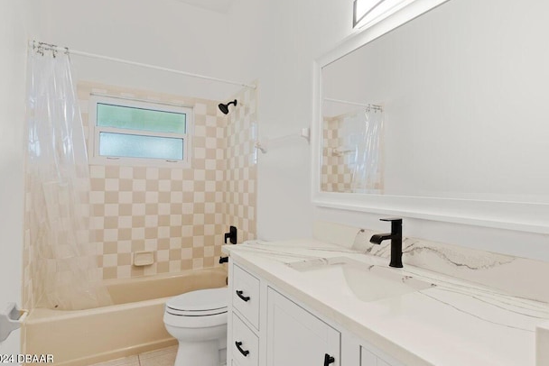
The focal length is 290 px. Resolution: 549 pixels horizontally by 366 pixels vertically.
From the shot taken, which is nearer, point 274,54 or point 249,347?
point 249,347

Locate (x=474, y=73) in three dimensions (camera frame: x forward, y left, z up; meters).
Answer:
(0.90, -0.61, 0.34)

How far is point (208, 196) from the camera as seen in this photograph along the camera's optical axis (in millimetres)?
2841

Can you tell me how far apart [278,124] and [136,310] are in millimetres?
1581

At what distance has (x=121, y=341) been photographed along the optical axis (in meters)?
1.92

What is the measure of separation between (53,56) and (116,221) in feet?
4.25

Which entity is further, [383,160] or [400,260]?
[383,160]

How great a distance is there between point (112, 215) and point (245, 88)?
1541mm

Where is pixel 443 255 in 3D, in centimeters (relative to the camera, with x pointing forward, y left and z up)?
(94, -54, -23)

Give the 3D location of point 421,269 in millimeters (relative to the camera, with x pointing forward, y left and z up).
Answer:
(994, -495, -294)

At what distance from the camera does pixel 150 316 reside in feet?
6.56

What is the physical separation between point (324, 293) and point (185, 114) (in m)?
2.44

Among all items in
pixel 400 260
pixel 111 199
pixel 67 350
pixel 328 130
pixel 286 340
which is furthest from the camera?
pixel 111 199

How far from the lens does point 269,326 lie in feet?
3.10

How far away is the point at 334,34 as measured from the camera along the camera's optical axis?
1462mm

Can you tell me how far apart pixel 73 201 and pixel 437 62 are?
2.09 meters

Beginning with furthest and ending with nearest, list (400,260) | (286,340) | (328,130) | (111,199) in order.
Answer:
1. (111,199)
2. (328,130)
3. (400,260)
4. (286,340)

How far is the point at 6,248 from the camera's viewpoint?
52.8 inches

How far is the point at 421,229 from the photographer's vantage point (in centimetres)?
104

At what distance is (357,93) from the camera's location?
53.4 inches

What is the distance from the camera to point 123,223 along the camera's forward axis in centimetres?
247

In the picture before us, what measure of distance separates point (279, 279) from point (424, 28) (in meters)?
1.00
